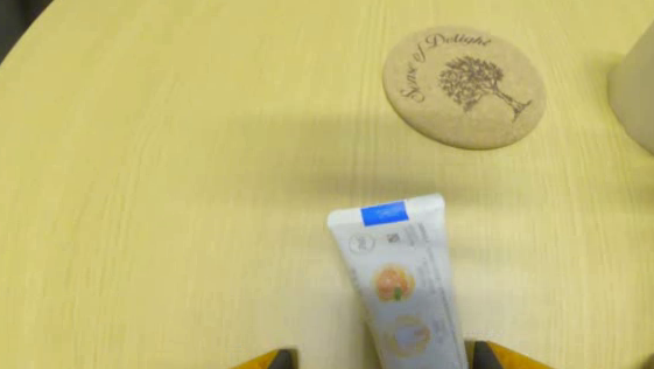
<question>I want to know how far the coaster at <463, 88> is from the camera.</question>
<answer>About 198 mm</answer>
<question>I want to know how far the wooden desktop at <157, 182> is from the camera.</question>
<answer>About 198 mm</answer>
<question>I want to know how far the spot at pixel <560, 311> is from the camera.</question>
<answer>About 143 mm</answer>
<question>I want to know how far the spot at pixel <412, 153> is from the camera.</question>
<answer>About 186 mm</answer>
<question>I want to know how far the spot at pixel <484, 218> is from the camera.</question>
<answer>About 168 mm</answer>
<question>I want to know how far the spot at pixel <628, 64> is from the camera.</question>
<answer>About 162 mm</answer>
